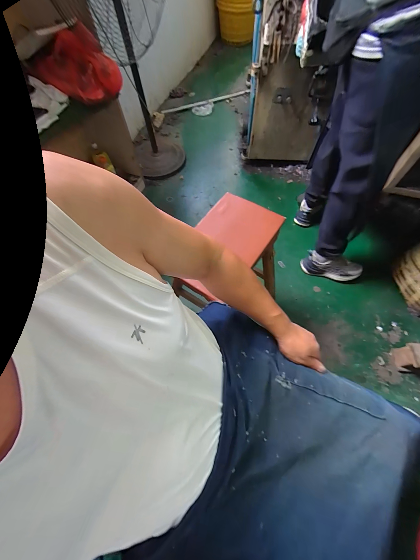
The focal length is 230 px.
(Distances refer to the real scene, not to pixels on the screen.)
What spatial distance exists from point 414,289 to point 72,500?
55.27 inches

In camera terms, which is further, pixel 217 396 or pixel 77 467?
pixel 217 396

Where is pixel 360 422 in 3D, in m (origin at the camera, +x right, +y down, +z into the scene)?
(0.288, 0.272, 0.440)

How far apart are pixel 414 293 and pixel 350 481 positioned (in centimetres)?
101.4

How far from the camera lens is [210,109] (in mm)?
1788

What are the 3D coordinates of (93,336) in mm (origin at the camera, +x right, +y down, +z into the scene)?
(-99, 48, 195)

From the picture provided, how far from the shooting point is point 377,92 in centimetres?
63.6

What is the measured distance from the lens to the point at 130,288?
0.227 meters

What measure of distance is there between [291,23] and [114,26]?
678 mm

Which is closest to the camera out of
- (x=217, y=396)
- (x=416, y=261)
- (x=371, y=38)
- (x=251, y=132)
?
(x=217, y=396)

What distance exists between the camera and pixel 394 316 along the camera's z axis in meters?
1.124

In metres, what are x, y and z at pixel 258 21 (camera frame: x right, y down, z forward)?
(0.215, -1.156, 1.027)

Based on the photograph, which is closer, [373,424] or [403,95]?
[373,424]

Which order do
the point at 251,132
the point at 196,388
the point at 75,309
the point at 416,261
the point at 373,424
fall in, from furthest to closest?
the point at 251,132, the point at 416,261, the point at 373,424, the point at 196,388, the point at 75,309

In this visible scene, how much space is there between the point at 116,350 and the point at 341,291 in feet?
4.020

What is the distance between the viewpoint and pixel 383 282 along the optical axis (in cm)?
122.1

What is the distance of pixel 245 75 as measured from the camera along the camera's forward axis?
189.1 cm

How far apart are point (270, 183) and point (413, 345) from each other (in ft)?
3.847

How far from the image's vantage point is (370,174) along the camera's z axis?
800 mm

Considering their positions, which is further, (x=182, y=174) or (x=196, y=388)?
(x=182, y=174)

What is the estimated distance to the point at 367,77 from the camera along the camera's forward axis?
627mm

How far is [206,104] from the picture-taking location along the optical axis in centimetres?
178.5

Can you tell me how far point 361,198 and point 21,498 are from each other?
1.154m
